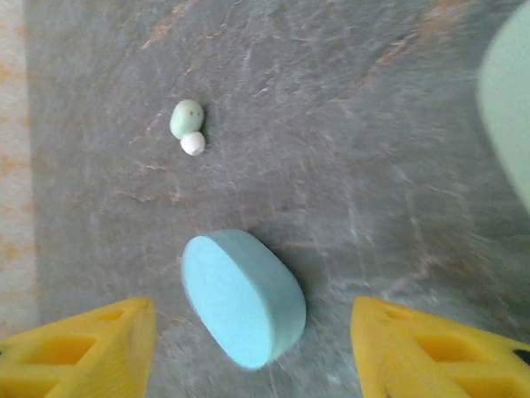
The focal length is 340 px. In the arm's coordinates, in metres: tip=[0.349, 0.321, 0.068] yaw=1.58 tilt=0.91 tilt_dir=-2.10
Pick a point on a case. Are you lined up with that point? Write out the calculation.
Case: at (242, 297)
Going straight down, the gripper lands at: (346, 278)
Gap right in the picture ≈ -0.026 m
Gap up in the picture ≈ -0.008 m
Picture right, in the arm's axes = (cos(yaw), sin(yaw)) = (cos(1.58), sin(1.58)) = (-0.009, 1.000)
Picture up, in the arm's axes = (-sin(yaw), cos(yaw)) = (-1.000, -0.009)
Move = gap right × picture right + gap up × picture up = -0.026 × (-0.009, 1.000) + (-0.008) × (-1.000, -0.009) = (0.008, -0.026) m
Goal = tip + move = (0.349, 0.321) + (0.008, -0.026) = (0.357, 0.295) m
Length of the move = √(0.008² + (-0.026)²) = 0.027 m
Lined up (within 0.02 m)? 0.027 ≥ 0.02, so no
